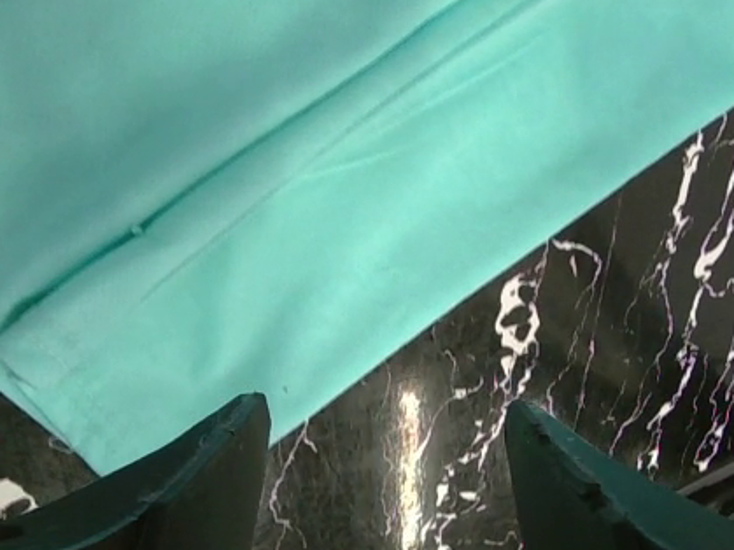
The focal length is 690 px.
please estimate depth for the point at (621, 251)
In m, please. 0.321 m
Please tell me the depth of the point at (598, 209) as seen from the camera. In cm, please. 30.2 cm
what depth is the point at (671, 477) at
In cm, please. 44.8 cm
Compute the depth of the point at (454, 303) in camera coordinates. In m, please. 0.283 m
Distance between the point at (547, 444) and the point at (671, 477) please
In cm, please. 39.3 cm
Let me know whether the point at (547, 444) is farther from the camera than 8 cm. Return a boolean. true
